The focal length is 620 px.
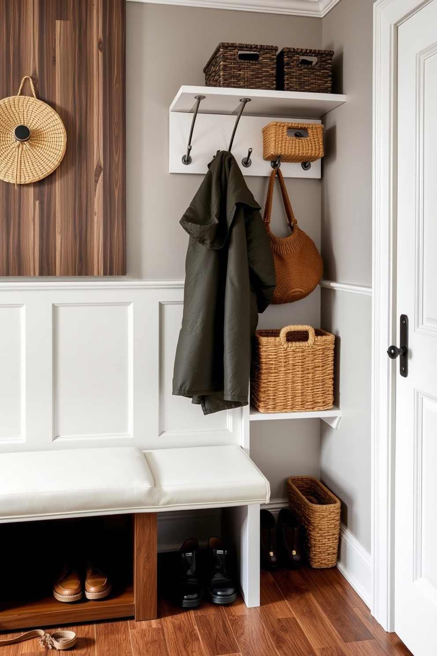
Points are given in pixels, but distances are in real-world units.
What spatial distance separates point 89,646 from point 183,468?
65 centimetres

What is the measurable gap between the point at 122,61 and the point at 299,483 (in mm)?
1927

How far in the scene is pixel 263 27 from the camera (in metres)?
2.60

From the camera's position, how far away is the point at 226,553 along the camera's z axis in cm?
233

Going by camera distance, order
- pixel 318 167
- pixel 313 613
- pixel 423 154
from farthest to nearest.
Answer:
pixel 318 167
pixel 313 613
pixel 423 154

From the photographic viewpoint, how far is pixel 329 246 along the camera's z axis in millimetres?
2615

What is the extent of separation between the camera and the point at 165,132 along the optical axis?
254 centimetres

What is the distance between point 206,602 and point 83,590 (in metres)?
0.45

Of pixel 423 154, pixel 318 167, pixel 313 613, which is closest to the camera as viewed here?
pixel 423 154

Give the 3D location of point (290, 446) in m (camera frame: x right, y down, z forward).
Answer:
(0.32, 0.53, 2.77)

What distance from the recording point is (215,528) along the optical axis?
107 inches

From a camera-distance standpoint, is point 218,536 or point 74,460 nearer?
point 74,460

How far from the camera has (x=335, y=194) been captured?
2.55 metres

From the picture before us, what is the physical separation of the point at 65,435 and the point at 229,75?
153 cm

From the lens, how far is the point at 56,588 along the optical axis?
214 cm

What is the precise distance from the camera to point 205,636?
2055mm

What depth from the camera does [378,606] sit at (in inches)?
84.0

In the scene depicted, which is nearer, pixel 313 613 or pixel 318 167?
pixel 313 613

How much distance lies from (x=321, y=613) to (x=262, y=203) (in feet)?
5.31

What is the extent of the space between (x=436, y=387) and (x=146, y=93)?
1616 millimetres

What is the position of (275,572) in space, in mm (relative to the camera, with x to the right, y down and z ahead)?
(233, 990, 2506)

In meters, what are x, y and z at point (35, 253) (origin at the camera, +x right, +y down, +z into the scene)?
(-0.72, -0.29, 2.43)
